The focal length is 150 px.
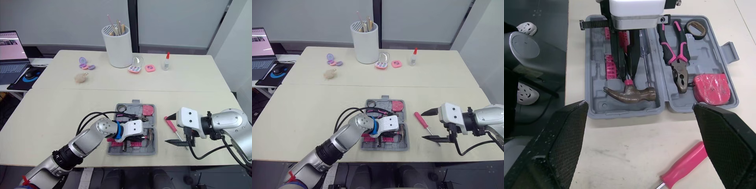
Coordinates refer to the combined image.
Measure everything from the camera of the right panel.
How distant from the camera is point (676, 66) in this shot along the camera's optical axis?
26.8 cm

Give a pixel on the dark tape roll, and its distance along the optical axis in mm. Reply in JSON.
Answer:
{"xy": [695, 26], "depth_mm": 314}

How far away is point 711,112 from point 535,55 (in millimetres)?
392

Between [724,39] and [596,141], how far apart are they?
0.323 m

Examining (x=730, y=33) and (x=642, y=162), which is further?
(x=730, y=33)

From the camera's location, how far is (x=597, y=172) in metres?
0.215

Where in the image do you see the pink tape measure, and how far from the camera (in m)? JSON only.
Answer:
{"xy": [711, 87], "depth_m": 0.254}

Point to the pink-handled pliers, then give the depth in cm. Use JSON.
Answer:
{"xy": [677, 58], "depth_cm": 27.8}

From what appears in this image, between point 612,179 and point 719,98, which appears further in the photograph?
point 719,98

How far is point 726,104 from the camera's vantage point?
0.253m

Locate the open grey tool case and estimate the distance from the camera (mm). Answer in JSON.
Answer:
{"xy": [592, 113], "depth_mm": 220}

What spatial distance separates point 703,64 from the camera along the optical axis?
0.282m

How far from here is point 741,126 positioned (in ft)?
0.212

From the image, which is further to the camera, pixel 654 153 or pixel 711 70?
pixel 711 70

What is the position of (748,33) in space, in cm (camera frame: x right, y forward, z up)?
(25.8, 33.4, 13.5)

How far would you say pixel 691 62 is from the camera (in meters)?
0.281

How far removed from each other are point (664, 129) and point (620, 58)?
127 millimetres

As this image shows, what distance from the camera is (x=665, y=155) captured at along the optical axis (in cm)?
23.0

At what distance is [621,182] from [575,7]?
338 mm

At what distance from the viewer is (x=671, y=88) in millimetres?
252

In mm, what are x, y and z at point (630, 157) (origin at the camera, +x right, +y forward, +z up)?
(-1, 226, -90)
